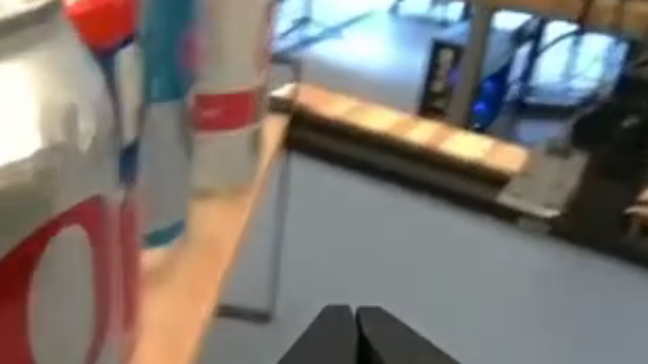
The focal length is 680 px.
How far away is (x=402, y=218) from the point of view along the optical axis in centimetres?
64.0

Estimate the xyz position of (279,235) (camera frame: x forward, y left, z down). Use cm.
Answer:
(59.0, 4.0, 4.7)

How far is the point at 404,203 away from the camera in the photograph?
0.664 metres

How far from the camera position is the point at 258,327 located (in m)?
0.491

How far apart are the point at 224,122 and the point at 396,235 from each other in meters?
0.351

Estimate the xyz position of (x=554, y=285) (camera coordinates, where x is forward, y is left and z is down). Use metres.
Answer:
(0.584, -0.197, 0.089)

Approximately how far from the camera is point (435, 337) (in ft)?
1.636

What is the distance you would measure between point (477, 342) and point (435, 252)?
0.108 m

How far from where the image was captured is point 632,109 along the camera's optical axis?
0.569m

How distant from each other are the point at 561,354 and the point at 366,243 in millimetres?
181

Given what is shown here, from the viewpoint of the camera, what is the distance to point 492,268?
587 mm

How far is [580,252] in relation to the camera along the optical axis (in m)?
0.634

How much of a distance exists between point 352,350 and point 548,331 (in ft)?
1.596

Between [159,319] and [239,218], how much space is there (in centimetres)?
7.7

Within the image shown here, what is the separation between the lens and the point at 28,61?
0.090m

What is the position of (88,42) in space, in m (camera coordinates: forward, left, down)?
(0.136, 0.048, -0.028)

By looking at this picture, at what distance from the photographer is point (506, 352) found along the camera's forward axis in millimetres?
504

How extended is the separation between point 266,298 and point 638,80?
346 millimetres
